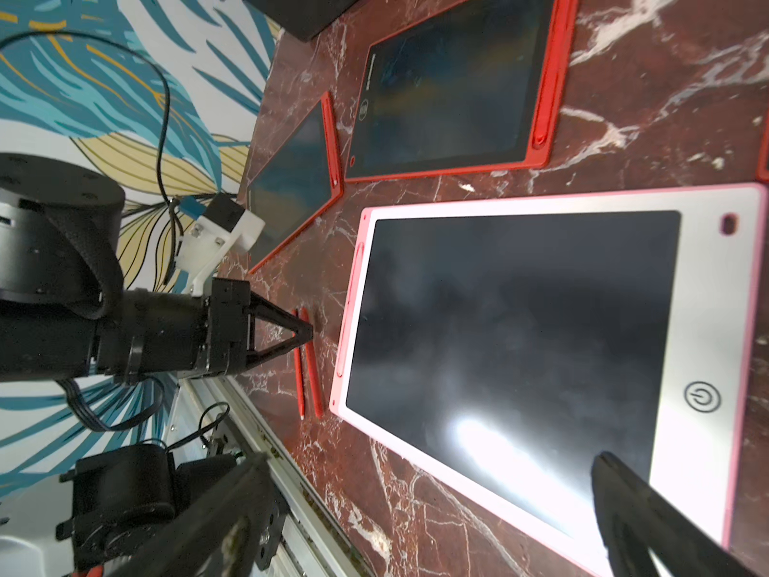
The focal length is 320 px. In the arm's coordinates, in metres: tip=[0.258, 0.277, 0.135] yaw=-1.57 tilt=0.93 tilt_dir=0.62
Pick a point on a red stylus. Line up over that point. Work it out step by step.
Red stylus: at (309, 357)
Where the gripper would land: (556, 421)
Error right in the image ~ -0.257 m
Error up in the image ~ 0.039 m
Image right, in the arm's axes = (cos(yaw), sin(yaw)) = (cos(-1.57), sin(-1.57)) = (0.001, -1.000)
Image up, in the arm's axes = (-sin(yaw), cos(yaw)) = (1.000, 0.001)
Move = error right * image right + error up * image up = -0.257 * (0.001, -1.000) + 0.039 * (1.000, 0.001) = (0.039, 0.257) m
Target = tip + move = (0.258, 0.277) + (0.039, 0.257) = (0.297, 0.534) m
Distance to move = sqrt(0.039**2 + 0.257**2) = 0.260 m
Lined up to begin with (within 0.02 m)? 0.260 >= 0.02, so no
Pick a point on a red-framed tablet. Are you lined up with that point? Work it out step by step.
Red-framed tablet: at (463, 79)
Where the gripper would land: (556, 421)
Error right in the image ~ -0.050 m
Error up in the image ~ 0.244 m
Image right, in the arm's axes = (cos(yaw), sin(yaw)) = (cos(-1.57), sin(-1.57)) = (0.001, -1.000)
Image up, in the arm's axes = (-sin(yaw), cos(yaw)) = (1.000, 0.001)
Move = error right * image right + error up * image up = -0.050 * (0.001, -1.000) + 0.244 * (1.000, 0.001) = (0.244, 0.050) m
Target = tip + move = (0.258, 0.277) + (0.244, 0.050) = (0.502, 0.327) m
Distance to move = sqrt(0.244**2 + 0.050**2) = 0.249 m
Lined up (within 0.02 m)? 0.249 >= 0.02, so no
